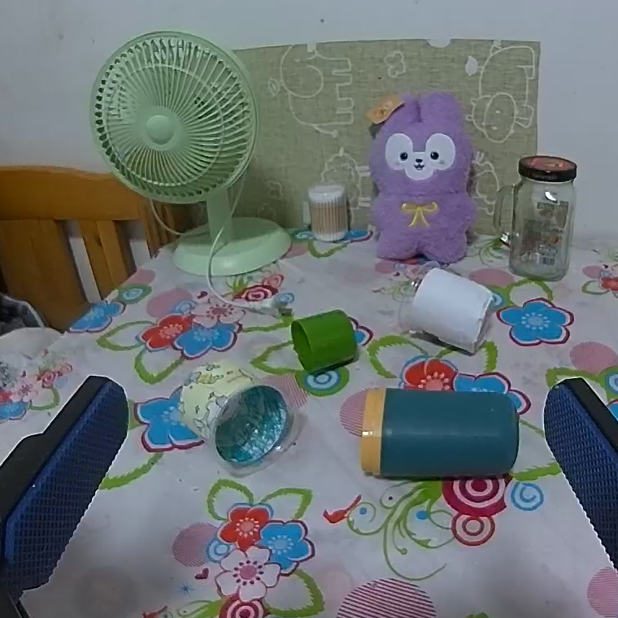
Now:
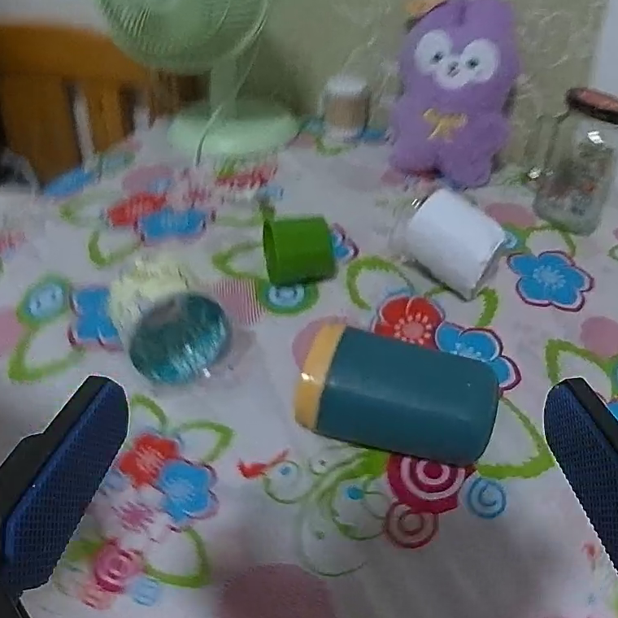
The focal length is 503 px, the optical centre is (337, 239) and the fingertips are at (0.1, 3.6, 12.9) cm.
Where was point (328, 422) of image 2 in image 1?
[389, 465]
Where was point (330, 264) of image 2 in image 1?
[353, 348]
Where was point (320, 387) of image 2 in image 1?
[379, 438]
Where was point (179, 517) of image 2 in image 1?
[285, 564]
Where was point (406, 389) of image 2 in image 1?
[448, 424]
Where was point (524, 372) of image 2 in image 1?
[531, 398]
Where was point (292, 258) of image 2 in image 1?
[323, 347]
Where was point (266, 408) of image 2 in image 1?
[332, 468]
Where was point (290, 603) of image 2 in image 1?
[394, 608]
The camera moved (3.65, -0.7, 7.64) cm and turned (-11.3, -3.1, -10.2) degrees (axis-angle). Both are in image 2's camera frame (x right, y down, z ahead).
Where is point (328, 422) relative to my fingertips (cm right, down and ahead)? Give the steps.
In image 1: (389, 465)
Lens distortion: too large to triangulate
Estimated depth ≈ 26.3 cm
Right of the camera ≈ -0.5 cm
Down from the camera ≈ 10.1 cm
Offset = (right, down, depth) − fingertips = (-0.5, 10.1, 26.3) − (0.1, 3.6, 12.9) = (-0.6, 6.5, 13.4) cm
Between the fingers? no
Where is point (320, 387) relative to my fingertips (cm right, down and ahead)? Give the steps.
In image 1: (379, 438)
Lens distortion: small
Without the rotation = (379, 438) rotated by (11.3, 3.1, 10.2) degrees = (378, 338)
Parallax in x = 378 − 320 = 58 px
Pixels from centre = 378 − 337 = 41 px
Depth = (focal length × move right − pixels from centre × move ahead) / parallax = (503 × 3.65 − 41 × 7.64) / 58 = (1835.95 − 313.24) / 58 = 1522.71 / 58 = 26.3 cm
Right of the camera ≈ -0.9 cm
Down from the camera ≈ 8.0 cm
Offset = (right, down, depth) − fingertips = (-0.9, 8.0, 26.3) − (0.1, 3.6, 12.9) = (-1.0, 4.4, 13.4) cm
Between the fingers? no
